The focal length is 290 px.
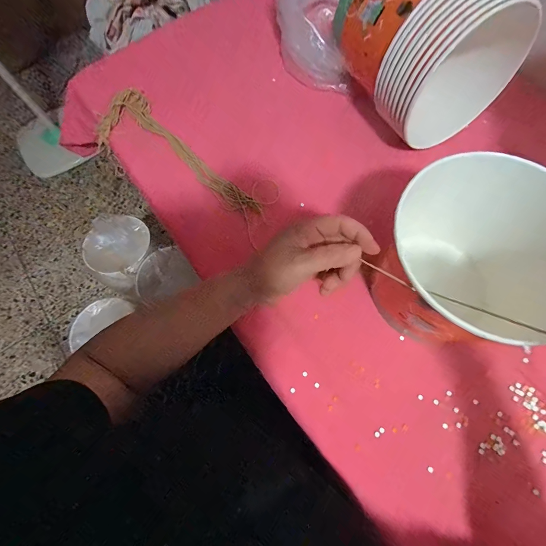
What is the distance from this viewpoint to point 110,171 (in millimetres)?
1353

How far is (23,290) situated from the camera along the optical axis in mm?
1192

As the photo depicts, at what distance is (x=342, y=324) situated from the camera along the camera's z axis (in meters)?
0.34

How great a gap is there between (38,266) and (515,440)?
5.055 ft

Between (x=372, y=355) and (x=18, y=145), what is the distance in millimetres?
1893

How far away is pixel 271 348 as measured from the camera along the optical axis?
33.1cm

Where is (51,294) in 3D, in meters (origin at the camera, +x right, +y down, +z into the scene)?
(-0.900, 0.089, 1.185)

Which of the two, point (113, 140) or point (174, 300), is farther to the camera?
point (113, 140)

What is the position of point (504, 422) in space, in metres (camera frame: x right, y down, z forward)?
(0.240, 0.155, 0.302)

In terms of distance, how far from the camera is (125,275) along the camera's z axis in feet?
2.38

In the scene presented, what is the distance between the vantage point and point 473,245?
0.33 m

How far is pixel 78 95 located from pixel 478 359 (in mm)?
753

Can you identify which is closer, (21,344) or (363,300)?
(363,300)

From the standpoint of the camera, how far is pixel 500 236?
1.001ft

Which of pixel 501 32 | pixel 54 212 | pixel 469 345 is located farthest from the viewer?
pixel 54 212

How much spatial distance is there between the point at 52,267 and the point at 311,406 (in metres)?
1.32

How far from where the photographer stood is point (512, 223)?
290mm

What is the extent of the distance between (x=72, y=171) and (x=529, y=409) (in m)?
1.72

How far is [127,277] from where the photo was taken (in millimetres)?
729

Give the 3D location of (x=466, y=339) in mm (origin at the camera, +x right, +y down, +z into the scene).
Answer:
(214, 74, 323)

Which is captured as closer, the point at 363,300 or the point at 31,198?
the point at 363,300

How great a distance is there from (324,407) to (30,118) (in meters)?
1.98

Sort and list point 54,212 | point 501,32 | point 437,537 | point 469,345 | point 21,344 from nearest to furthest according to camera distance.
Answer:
1. point 437,537
2. point 469,345
3. point 501,32
4. point 21,344
5. point 54,212
